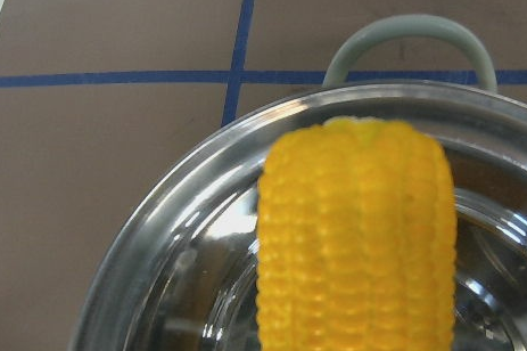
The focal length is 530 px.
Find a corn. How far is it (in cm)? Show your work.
Location: (356, 222)
Edge pixels: (257, 303), (452, 303)
Apparent size = 452 - 257 = 195 px
Physical size: about 4.8 cm
Distance from the camera = focal length * physical size / apparent size = 530 * 4.8 / 195 = 13.0 cm
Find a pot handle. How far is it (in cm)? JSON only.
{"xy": [397, 26], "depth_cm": 22.0}
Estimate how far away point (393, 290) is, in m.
0.119
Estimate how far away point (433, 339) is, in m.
0.122
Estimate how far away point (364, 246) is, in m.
0.119
